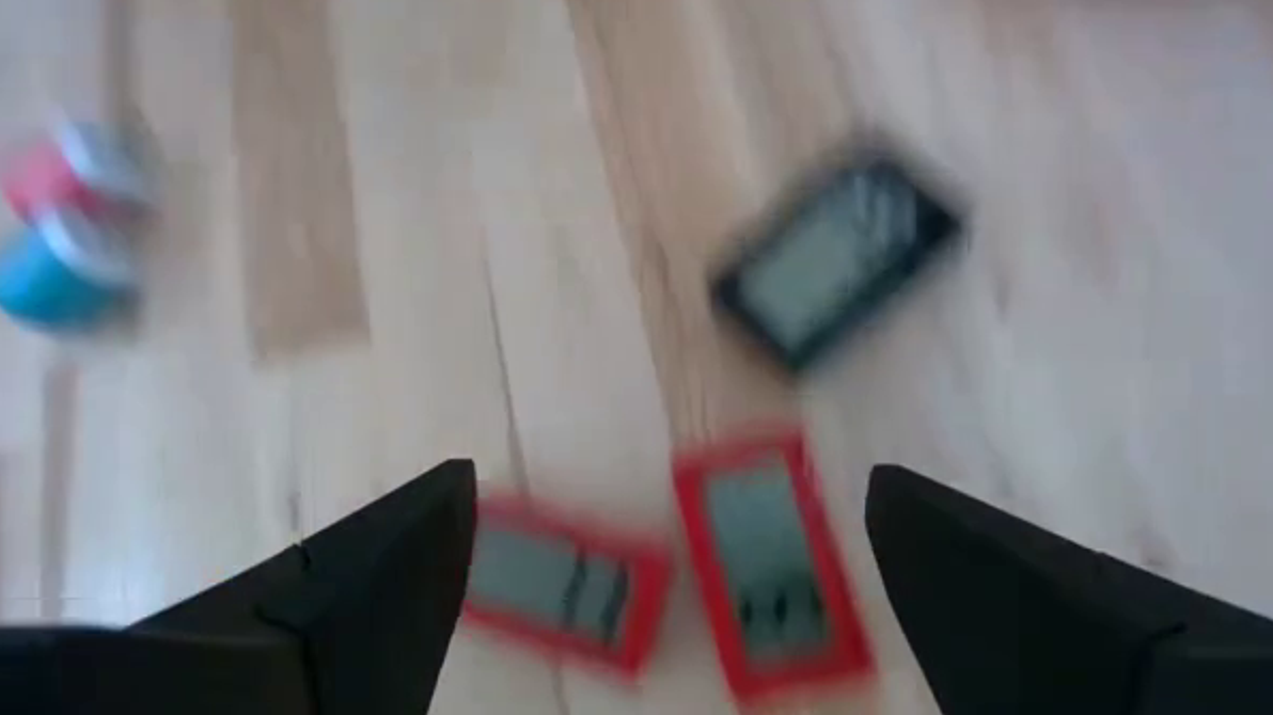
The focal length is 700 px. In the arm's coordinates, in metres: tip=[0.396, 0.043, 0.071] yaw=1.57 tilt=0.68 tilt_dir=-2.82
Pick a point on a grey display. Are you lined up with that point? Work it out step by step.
Grey display: at (752, 511)
Going straight down, the gripper lands at: (720, 521)
Error right in the image: about 0.008 m
Error up in the image: about 0.002 m
Image right, in the arm's axes = (cos(yaw), sin(yaw)) = (cos(1.57), sin(1.57)) = (0.001, 1.000)
Image up, in the arm's axes = (-sin(yaw), cos(yaw)) = (-1.000, 0.001)
Move = error right * image right + error up * image up = 0.008 * (0.001, 1.000) + 0.002 * (-1.000, 0.001) = (-0.002, 0.008) m
Goal = tip + move = (0.396, 0.043) + (-0.002, 0.008) = (0.394, 0.051) m
Distance to move = sqrt((-0.002)^2 + 0.008^2) = 0.008 m
Lined up (within 0.02 m)? 0.008 < 0.02, so yes
